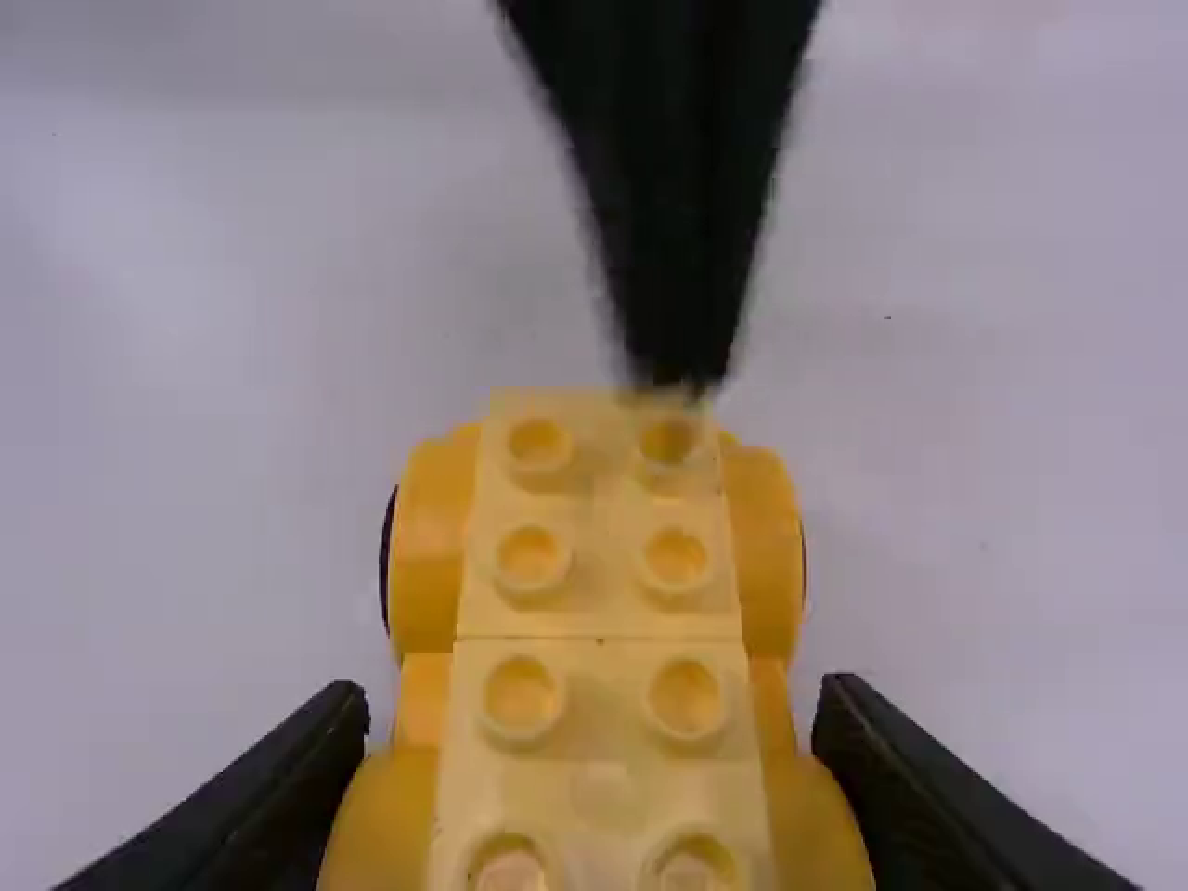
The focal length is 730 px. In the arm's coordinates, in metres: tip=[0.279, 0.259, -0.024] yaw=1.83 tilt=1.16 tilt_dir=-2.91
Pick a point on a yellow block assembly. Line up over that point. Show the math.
Yellow block assembly: at (602, 641)
Spot straight below the gripper: (601, 721)
Offset right in the image ~ -0.002 m
Offset up in the image ~ 0.001 m
Image right, in the arm's axes = (cos(yaw), sin(yaw)) = (cos(1.83), sin(1.83)) = (-0.256, 0.967)
Image up, in the arm's axes = (-sin(yaw), cos(yaw)) = (-0.967, -0.256)
Move = offset right * image right + offset up * image up = -0.002 * (-0.256, 0.967) + 0.001 * (-0.967, -0.256) = (0.000, -0.002) m
Target = tip + move = (0.279, 0.259) + (0.000, -0.002) = (0.279, 0.257) m
Length of the move = sqrt(0.000**2 + (-0.002)**2) = 0.002 m
Already lined up (within 0.02 m)? 0.002 < 0.02, so yes
